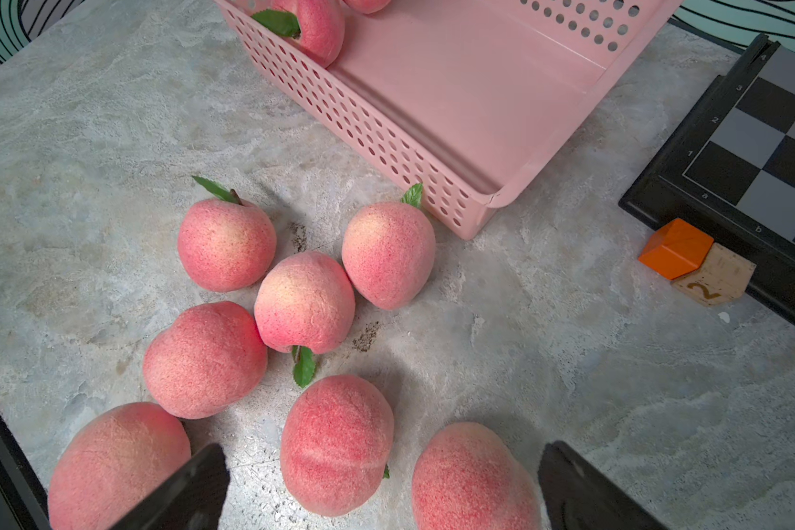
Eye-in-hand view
**Tell me if the gripper is on the right or left side of the cork block at column 714, row 284 as shown in the photo.**
Left

**For the gripper to line itself up with the orange cube at column 676, row 249, does it need to move left or right?**
Right

**Will the fingertips stop short of the orange cube at column 676, row 249 if the gripper is pushed forward 10 cm?**
Yes

